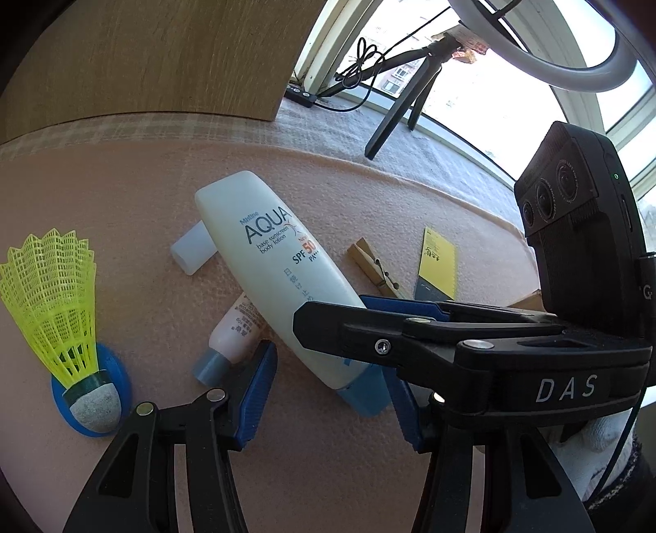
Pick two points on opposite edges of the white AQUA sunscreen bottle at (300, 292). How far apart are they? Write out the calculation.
Actual size ≈ 4.3 cm
Edges: (265, 319), (336, 266)
Size in pixels = √((336 - 265)² + (319 - 266)²) = 89 px
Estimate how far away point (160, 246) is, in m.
0.127
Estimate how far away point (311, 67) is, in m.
0.252
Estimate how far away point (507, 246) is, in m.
0.354
